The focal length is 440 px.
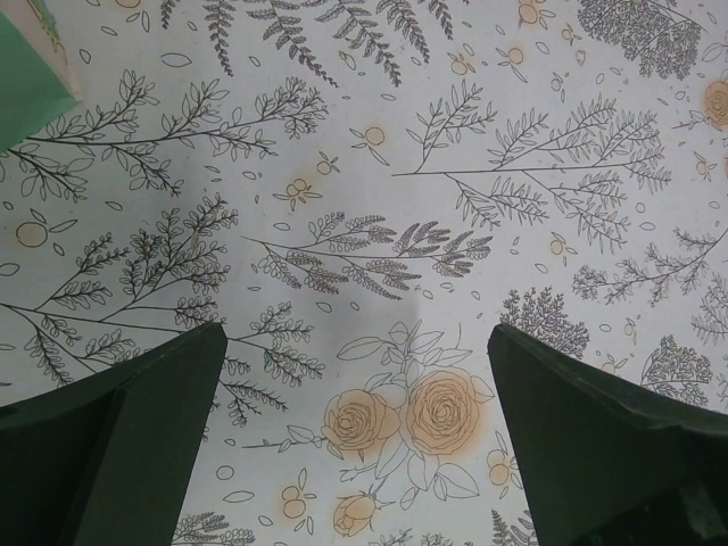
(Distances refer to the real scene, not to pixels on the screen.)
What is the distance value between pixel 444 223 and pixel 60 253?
15.2cm

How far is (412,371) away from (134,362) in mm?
119

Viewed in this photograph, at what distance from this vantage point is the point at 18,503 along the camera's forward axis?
0.06 metres

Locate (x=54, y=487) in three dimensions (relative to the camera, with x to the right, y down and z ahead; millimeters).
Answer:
(-49, 33, 69)

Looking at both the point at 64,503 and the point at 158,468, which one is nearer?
the point at 64,503

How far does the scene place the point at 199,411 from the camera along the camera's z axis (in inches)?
5.04

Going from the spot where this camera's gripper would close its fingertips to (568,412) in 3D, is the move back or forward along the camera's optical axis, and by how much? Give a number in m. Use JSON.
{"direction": "back", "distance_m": 0.054}

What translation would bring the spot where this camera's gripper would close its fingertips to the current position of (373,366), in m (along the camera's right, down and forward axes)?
(0.007, 0.019, 0.041)

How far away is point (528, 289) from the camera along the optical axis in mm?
216

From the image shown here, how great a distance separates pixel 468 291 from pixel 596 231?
8.4cm

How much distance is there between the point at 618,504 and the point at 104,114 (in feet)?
0.62

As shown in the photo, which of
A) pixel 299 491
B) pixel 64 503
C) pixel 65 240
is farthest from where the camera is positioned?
pixel 299 491

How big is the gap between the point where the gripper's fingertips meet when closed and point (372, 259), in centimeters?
5.0

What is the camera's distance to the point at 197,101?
0.17 meters

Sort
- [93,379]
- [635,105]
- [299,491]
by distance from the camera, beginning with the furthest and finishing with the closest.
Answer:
[635,105]
[299,491]
[93,379]

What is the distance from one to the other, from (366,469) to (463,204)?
0.412ft

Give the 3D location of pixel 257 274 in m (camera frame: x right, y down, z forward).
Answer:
(-0.043, -0.002, 0.175)

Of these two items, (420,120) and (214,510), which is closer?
(214,510)

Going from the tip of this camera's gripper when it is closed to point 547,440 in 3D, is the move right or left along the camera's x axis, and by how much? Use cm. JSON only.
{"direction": "right", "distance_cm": 4.7}

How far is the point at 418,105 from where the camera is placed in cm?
19.9

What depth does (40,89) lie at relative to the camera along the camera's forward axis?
13.8 cm

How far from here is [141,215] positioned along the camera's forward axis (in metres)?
0.16

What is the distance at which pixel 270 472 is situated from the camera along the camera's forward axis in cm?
17.5

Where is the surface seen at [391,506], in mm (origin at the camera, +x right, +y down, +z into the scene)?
(11, 99, 192)

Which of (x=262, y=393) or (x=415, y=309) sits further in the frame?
(x=415, y=309)

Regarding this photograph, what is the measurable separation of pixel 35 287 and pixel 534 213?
21.1cm

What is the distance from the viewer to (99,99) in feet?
0.52
